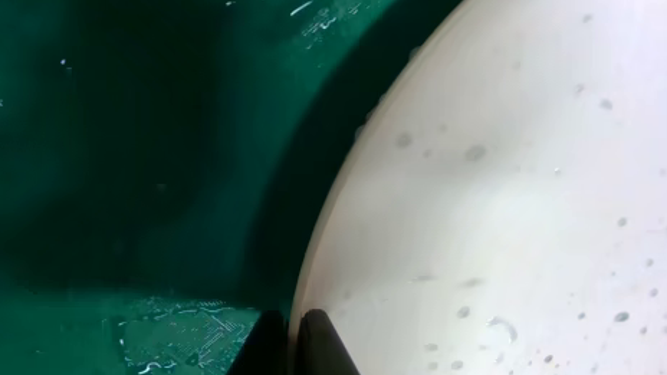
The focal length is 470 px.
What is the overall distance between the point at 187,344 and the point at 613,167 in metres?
0.106

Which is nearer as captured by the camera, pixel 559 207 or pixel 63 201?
pixel 63 201

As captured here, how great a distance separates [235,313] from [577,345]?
9.2cm

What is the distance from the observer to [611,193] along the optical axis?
11.6cm

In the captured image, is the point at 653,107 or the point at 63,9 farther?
the point at 653,107

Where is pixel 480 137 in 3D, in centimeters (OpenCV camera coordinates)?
(3.1, -1.1, 10.1)

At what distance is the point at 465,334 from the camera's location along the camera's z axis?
0.119m

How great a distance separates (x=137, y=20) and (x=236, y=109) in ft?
0.078

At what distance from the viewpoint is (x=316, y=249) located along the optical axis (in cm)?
10.0

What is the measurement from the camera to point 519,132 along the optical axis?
0.339 feet

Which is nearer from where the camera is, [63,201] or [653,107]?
[63,201]

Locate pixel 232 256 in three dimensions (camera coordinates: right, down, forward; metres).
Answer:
(-0.022, 0.015, 0.098)

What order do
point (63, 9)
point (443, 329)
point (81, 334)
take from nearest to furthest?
point (63, 9)
point (81, 334)
point (443, 329)

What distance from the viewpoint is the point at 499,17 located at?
0.308 feet

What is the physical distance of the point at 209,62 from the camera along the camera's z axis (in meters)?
0.084

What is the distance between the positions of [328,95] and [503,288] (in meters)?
0.065

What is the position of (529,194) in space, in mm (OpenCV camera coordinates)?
(44, 2, 110)

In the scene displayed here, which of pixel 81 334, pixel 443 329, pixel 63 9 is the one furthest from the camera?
pixel 443 329

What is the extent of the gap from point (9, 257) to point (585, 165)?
0.410 feet

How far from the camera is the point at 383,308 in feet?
0.358

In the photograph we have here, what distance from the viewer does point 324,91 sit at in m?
0.091

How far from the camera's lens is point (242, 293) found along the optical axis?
0.102m

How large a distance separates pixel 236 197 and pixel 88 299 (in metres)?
0.038
